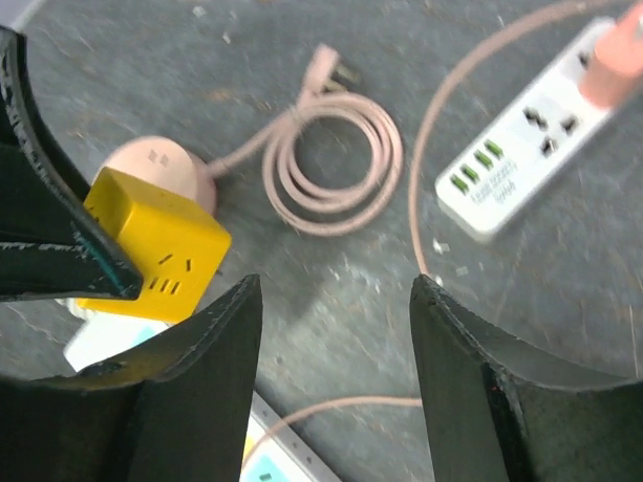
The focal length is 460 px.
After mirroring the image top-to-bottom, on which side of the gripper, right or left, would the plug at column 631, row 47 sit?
Right.

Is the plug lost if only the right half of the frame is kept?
No.

